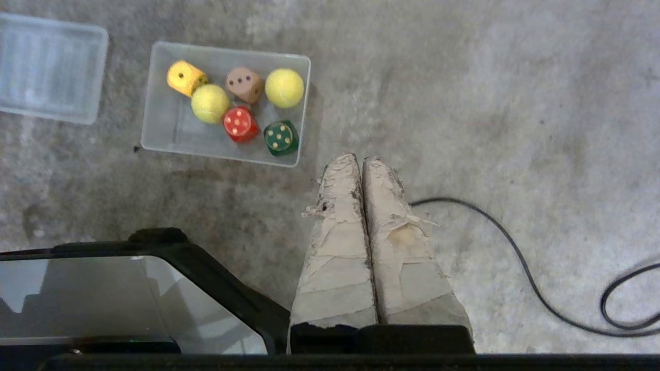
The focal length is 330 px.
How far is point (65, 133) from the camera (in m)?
0.633
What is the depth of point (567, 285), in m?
0.590
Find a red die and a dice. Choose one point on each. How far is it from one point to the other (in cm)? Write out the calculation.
Red die: pixel (239, 121), depth ≈ 56.0 cm
Dice: pixel (244, 83), depth ≈ 56.0 cm
Difference in the image plane ≈ 6.6 cm
Depth difference = 56.0 − 56.0 = 0.0 cm
Distance = √(difference in the image plane² + depth difference²) = √(6.6² + 0.0²) = 6.6 cm
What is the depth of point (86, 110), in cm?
63.0
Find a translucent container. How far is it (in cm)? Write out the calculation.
Pixel: (53, 50)
Opposite edges: (41, 117), (55, 20)
Size in pixels = √((55 − 41)² + (117 − 20)²) = 98 px
True size ≈ 18.7 cm
Depth = focal length × true size / size in pixels = 330 × 18.7 / 98 = 63.0 cm
